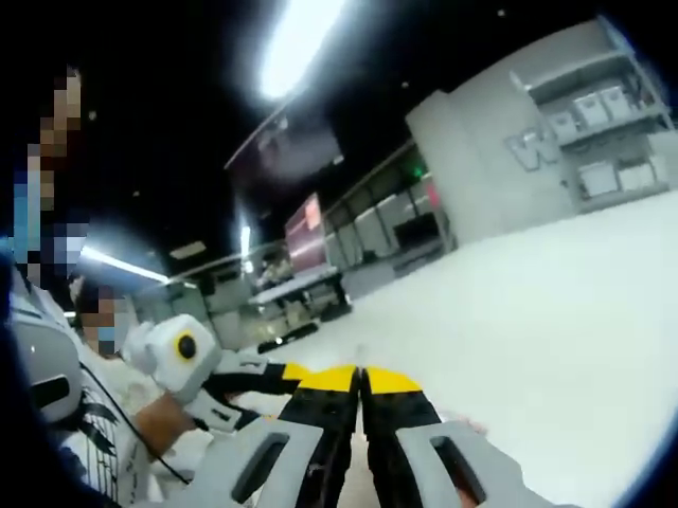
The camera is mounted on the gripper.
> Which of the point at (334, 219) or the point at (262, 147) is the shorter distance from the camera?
the point at (262, 147)
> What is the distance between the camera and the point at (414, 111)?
2.51 meters
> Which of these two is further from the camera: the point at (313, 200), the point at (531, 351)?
the point at (313, 200)
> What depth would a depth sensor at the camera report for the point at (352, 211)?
5.07 meters
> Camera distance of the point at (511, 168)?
1.95 meters
